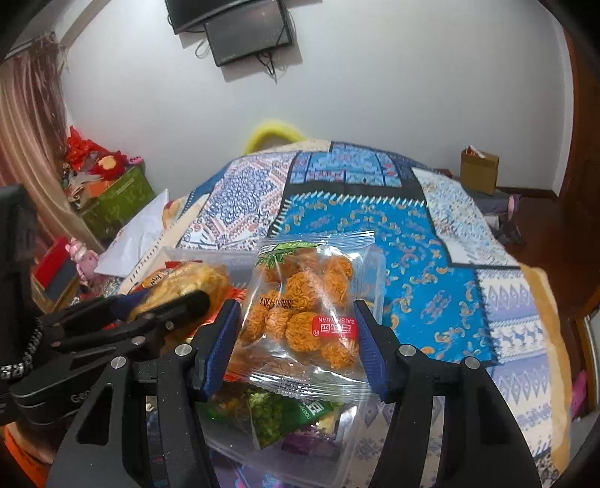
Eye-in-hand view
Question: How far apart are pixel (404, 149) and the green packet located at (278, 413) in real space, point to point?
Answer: Around 130.6 centimeters, point to point.

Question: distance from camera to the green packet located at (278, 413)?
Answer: Estimated at 12.3 centimeters.

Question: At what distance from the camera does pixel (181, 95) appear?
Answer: Around 100.5 centimeters.

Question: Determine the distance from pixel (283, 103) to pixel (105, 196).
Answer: Somewhere around 118.1 centimeters.

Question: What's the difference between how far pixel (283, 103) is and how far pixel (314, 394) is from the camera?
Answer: Close to 92.7 centimeters.

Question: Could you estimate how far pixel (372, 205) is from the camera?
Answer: Depth: 32.5 centimeters.

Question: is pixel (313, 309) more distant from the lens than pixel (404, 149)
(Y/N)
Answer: N

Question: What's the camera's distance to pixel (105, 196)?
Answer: 105.4 centimeters, roughly.

